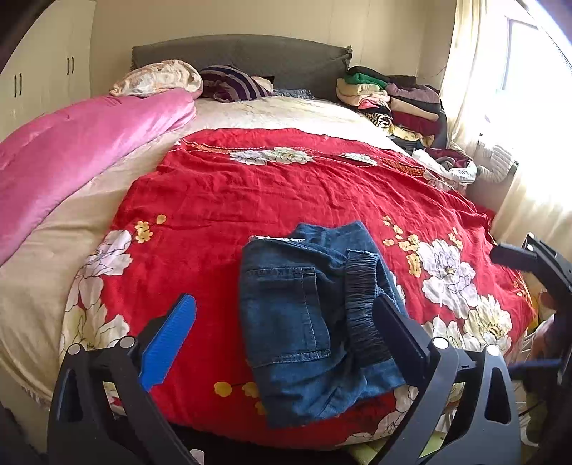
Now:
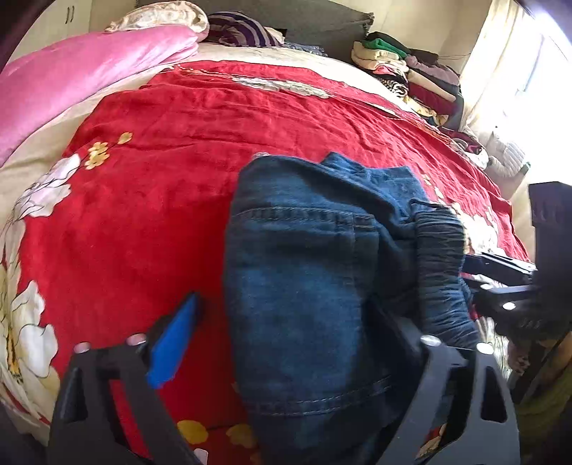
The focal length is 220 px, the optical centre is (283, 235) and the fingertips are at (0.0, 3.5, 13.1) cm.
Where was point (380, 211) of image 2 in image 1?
[323, 262]
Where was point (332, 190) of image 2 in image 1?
[295, 253]
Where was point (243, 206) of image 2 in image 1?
[245, 269]
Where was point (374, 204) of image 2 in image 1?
[319, 258]
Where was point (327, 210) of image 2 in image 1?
[288, 268]
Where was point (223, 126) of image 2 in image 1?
[229, 208]
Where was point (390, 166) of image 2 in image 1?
[349, 220]
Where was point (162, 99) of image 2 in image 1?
[181, 187]
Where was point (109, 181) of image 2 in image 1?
[159, 253]
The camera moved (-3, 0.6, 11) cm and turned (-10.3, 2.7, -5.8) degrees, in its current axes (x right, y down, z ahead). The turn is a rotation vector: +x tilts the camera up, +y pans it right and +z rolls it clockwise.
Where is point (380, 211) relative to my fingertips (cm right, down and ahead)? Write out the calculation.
Same point in image 1: (323, 262)
Lens distortion: too large to triangulate
Estimated depth ≈ 11.5 cm
Right of the camera ≈ 5.5 cm
Down from the camera ≈ -1.3 cm
Offset = (right, down, depth) - fingertips = (5.5, -1.3, 11.5) - (0.0, 3.5, 13.1) = (5.5, -4.8, -1.6) cm
Between the fingers? no
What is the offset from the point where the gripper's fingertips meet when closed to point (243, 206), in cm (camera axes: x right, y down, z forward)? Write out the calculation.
Same point in image 1: (245, 269)
Lens distortion: too large to triangulate
Estimated depth ≈ 11.4 cm
Right of the camera = (x - centre x) · depth / focal length = (243 - 283) · 11.4 / 220 = -2.1 cm
Down from the camera = (y - centre y) · depth / focal length = (206 - 235) · 11.4 / 220 = -1.5 cm
Offset = (right, down, depth) - fingertips = (-2.1, -1.5, 11.4) - (0.0, 3.5, 13.1) = (-2.1, -5.0, -1.7) cm
Between the fingers? no
